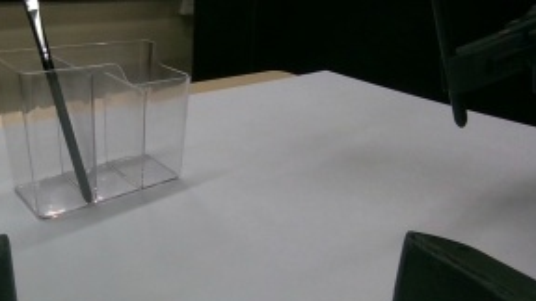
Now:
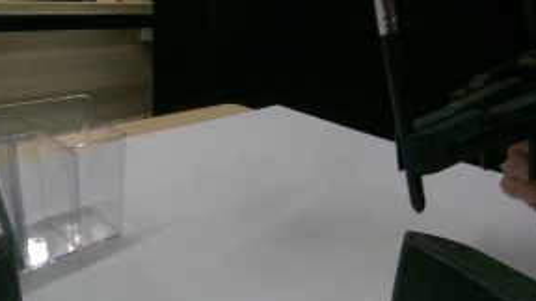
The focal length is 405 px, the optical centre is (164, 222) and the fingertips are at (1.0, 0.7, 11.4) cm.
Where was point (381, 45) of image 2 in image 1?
out of view
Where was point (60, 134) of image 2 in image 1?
[126, 80]
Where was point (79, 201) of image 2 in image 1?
[144, 144]
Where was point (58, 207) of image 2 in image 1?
[121, 151]
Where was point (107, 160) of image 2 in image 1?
[172, 106]
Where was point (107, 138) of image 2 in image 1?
[173, 81]
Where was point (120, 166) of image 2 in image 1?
[183, 115]
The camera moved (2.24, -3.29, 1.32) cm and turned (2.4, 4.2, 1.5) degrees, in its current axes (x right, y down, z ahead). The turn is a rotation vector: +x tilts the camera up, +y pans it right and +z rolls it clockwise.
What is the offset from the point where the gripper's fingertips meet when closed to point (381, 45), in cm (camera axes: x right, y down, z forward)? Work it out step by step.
Match in image 1: out of view, so can't triangulate
Estimated depth ≈ 18.9 cm
Right of the camera ≈ 10.2 cm
Down from the camera ≈ -8.4 cm
Offset = (right, down, depth) - fingertips = (10.2, -8.4, 18.9) - (1.0, 0.7, 11.4) = (9.2, -9.1, 7.5) cm
Would closing now pinch that exact spot? no
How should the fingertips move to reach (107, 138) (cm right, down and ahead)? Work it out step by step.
Match in image 1: (173, 81)
Lens distortion: small
With the camera's turn undone = (173, 81) rotated by (-2.4, -4.2, -1.5) degrees = (140, 100)
Shift in y = 100 - 138 = -38 px
Pixels from centre = 100 - 222 = -122 px
Depth = (focal length × move down - pixels from centre × move ahead) / shift = (405 × (-3.29) - (-122) × 1.32) / (-38) = (-1332.45 - (-161.04)) / (-38) = -1171.41 / (-38) = 30.8 cm
Right of the camera = (x - centre x) × depth / focal length = (107 - 164) × 30.8 / 405 = -4.3 cm
Down from the camera = (y - centre y) × depth / focal length = (138 - 222) × 30.8 / 405 = -6.4 cm
Offset = (right, down, depth) - fingertips = (-4.3, -6.4, 30.8) - (1.0, 0.7, 11.4) = (-5.3, -7.1, 19.4) cm
Would closing now pinch that exact spot? no
